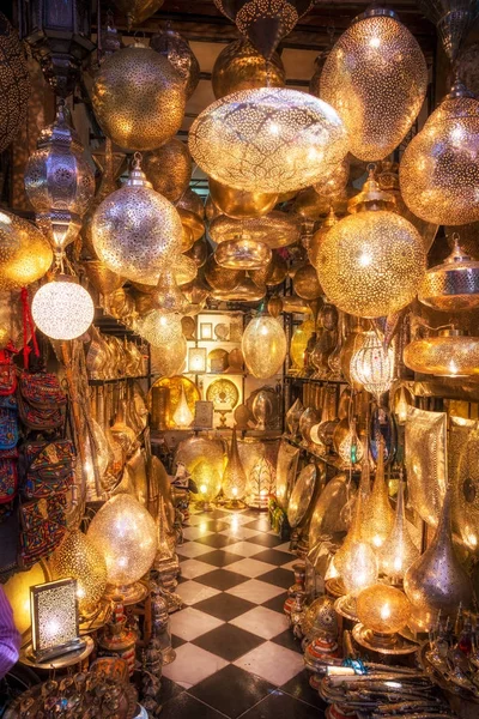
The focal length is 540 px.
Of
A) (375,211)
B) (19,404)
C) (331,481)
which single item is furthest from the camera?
(331,481)

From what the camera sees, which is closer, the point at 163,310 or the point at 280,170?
the point at 280,170

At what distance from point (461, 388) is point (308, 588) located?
6.27 feet

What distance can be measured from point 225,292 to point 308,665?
6.11 ft

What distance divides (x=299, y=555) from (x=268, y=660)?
4.76 ft

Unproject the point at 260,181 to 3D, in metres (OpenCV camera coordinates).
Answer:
(0.04, -0.36, 1.08)

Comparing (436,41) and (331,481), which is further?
(331,481)

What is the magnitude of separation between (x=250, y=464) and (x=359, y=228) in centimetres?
461

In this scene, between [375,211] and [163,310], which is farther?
[163,310]

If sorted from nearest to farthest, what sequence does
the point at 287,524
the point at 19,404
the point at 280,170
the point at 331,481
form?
the point at 280,170 → the point at 19,404 → the point at 331,481 → the point at 287,524

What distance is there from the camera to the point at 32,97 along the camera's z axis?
194 centimetres

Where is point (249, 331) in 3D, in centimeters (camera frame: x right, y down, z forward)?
(6, -17, 316)

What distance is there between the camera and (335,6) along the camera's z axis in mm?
1746

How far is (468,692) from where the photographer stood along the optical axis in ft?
5.02

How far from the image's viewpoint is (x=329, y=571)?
2.62 metres

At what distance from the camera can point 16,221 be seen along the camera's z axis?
133 centimetres

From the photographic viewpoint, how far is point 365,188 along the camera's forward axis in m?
1.46

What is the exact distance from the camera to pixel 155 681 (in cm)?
243

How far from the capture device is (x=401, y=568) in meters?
2.05

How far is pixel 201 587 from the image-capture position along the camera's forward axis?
3.76 meters

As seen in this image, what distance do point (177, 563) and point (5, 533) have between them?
7.89ft

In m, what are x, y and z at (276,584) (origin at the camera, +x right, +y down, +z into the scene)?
(0.26, 1.61, 3.83)

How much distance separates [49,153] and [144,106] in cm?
28
